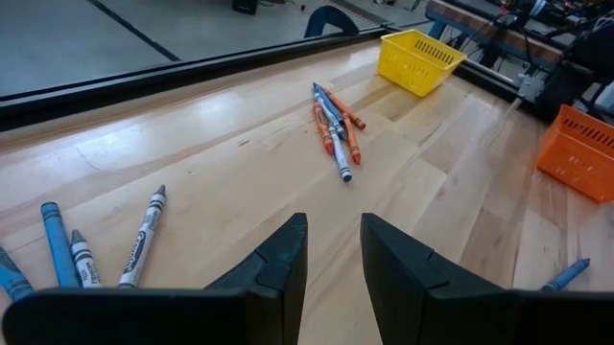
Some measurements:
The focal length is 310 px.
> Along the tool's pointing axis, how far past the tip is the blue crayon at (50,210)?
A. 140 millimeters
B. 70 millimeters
B
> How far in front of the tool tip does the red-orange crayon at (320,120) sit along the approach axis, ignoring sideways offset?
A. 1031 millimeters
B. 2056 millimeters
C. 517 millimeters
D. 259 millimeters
D
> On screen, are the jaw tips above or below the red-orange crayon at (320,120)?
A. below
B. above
A
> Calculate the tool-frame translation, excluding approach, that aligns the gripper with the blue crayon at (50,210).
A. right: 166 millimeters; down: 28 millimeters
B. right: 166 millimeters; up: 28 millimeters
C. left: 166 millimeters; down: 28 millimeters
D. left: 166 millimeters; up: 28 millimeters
C
